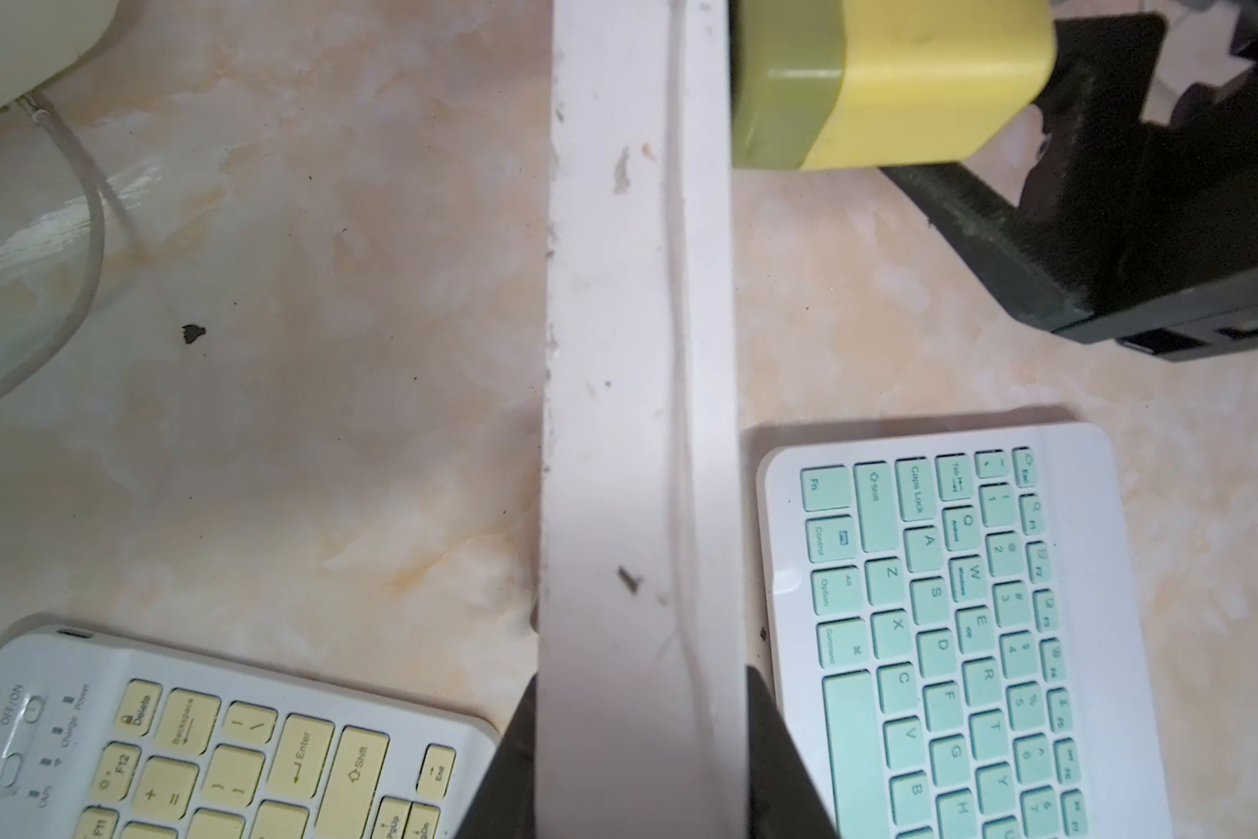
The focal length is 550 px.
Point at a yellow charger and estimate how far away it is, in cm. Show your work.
Pixel: (907, 47)
Edges: (731, 44), (1055, 44)
Size in pixels = 1055 - 731 = 324 px
Physical size ≈ 4.3 cm
Depth = focal length × physical size / size in pixels = 550 × 4.3 / 324 = 7.3 cm
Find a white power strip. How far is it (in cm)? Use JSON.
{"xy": [634, 261], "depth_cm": 6.6}
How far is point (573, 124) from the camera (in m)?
0.068
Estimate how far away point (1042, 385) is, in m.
0.227
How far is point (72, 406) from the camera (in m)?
0.172
